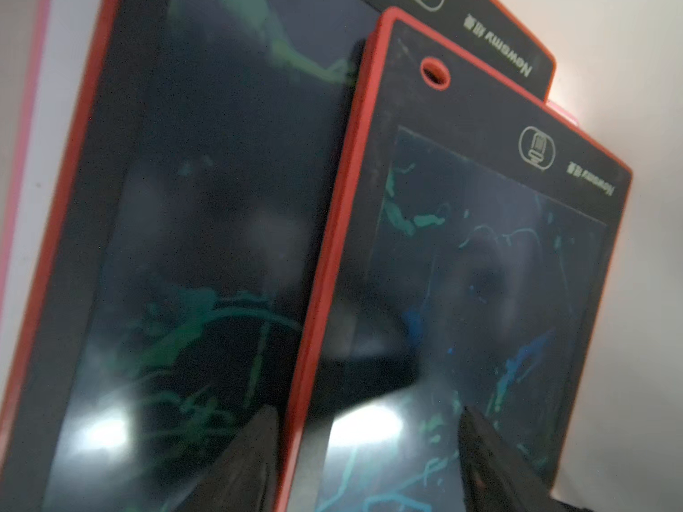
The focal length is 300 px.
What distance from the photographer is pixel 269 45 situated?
83 mm

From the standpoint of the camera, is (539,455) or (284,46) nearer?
(284,46)

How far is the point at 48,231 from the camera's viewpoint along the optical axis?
2.89 inches

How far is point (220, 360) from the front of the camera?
0.287 feet

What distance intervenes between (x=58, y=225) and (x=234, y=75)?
5.2 cm

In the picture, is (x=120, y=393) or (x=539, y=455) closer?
(x=120, y=393)

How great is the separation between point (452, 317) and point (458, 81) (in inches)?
3.04

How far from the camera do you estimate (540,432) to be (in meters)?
0.15

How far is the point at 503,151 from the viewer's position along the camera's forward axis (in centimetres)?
11.2

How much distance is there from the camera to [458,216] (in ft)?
0.35

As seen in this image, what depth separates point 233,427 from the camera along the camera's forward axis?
0.09 metres

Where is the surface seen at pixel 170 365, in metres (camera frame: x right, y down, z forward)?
(-0.044, 0.027, 0.083)

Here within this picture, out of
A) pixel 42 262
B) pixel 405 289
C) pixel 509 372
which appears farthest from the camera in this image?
pixel 509 372

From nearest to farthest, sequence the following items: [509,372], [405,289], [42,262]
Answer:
[42,262] < [405,289] < [509,372]

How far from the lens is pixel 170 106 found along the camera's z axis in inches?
3.02

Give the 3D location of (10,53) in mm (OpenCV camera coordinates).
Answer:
(-85, -49, 85)

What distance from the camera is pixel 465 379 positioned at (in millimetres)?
118

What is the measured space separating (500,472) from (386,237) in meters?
0.06

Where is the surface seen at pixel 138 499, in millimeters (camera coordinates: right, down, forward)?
(-53, 60, 84)

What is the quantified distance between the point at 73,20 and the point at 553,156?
0.17m

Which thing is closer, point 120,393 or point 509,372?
point 120,393

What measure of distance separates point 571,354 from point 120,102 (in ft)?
0.67

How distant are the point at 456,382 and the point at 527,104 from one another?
106mm
